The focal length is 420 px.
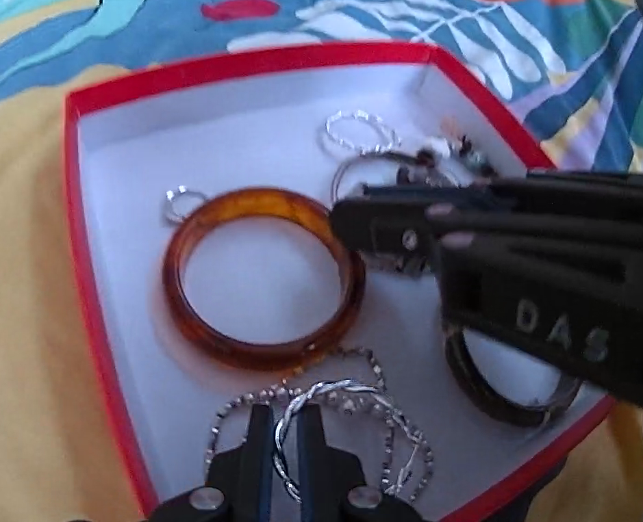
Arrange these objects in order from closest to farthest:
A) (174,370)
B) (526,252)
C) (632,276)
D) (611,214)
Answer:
(632,276), (526,252), (611,214), (174,370)

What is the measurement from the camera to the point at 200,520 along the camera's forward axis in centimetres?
6.5

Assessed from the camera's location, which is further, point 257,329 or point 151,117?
point 151,117

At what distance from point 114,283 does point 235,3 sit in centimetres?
26.6

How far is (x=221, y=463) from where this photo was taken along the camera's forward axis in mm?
88

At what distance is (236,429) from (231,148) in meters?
0.12

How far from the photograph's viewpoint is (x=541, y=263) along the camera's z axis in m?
0.07

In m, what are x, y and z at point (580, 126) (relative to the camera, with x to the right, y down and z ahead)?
(0.190, -0.102, 0.255)

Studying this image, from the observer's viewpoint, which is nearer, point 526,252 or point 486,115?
point 526,252

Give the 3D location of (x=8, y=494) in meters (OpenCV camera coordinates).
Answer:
(-0.103, 0.075, 0.094)

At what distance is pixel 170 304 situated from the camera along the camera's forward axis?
0.14m

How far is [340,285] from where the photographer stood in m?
0.16

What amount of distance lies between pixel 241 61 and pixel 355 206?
0.321 ft

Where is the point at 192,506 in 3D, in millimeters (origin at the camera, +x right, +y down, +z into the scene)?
(-24, 47, 68)

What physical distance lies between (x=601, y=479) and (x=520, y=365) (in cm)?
6.5

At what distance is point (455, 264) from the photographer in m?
0.08

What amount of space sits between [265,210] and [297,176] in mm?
26

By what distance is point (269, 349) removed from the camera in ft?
0.44

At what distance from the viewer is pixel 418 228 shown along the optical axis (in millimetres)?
118

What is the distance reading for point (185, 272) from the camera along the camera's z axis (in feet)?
0.49

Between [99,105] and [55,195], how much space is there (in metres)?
0.04

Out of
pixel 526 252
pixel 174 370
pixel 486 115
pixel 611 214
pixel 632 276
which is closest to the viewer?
pixel 632 276

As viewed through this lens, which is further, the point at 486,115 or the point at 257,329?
the point at 486,115
